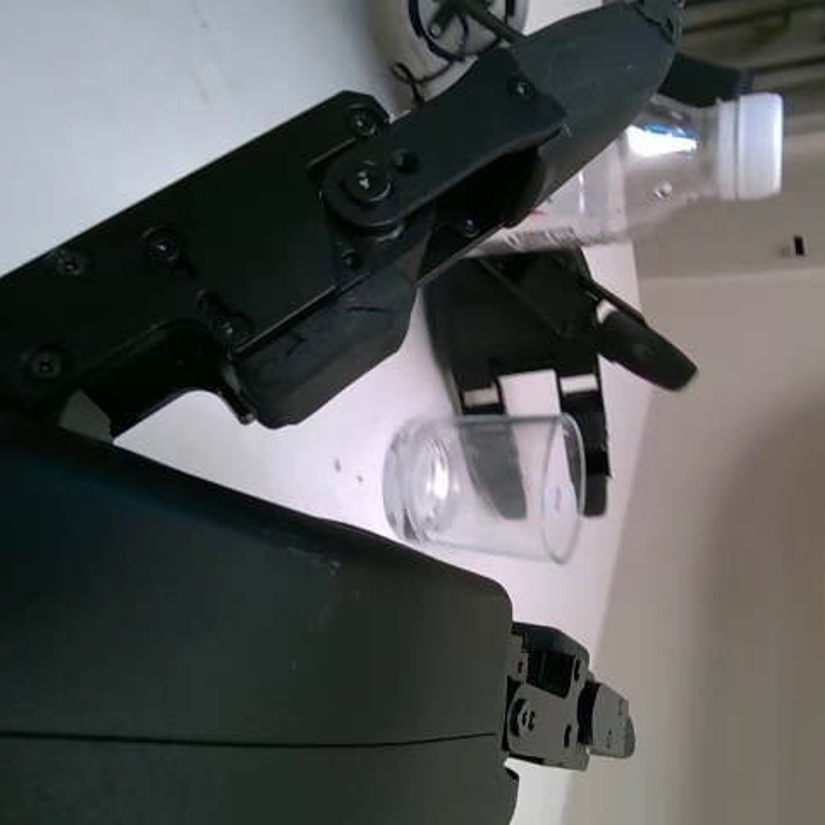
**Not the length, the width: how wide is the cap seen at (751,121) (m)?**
0.019 metres

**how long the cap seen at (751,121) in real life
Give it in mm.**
I'd say 32 millimetres.

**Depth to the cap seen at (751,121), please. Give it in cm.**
It's 21.0 centimetres away.

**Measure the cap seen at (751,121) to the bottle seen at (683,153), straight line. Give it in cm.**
Close to 2.2 centimetres.

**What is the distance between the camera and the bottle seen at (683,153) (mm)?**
Somewhere near 219 millimetres.

